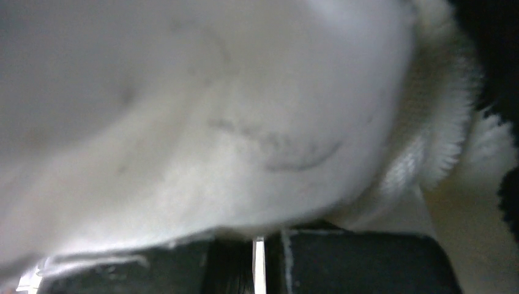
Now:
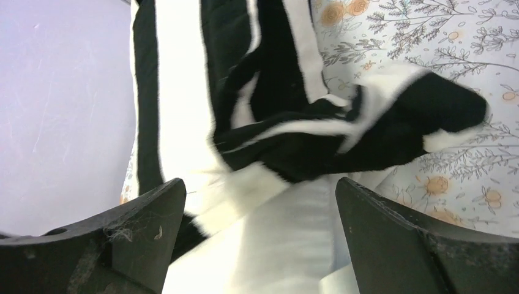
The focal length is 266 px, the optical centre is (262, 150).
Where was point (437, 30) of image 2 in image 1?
out of view
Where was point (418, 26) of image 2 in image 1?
out of view
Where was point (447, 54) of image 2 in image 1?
out of view
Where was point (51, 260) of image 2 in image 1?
on the gripper
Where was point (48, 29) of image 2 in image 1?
out of view
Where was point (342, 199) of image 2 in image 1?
on the gripper
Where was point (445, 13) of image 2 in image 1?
out of view
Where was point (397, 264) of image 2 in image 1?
on the gripper
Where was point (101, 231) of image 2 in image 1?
on the gripper
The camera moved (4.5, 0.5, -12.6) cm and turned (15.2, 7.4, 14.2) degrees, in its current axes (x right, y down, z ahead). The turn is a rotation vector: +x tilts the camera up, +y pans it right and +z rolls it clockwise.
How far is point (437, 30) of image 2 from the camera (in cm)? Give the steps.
Match in image 1: out of view, so can't triangulate
Estimated depth ≈ 30.6 cm
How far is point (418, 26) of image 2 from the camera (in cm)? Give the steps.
Match in image 1: out of view, so can't triangulate
Estimated depth ≈ 32.0 cm
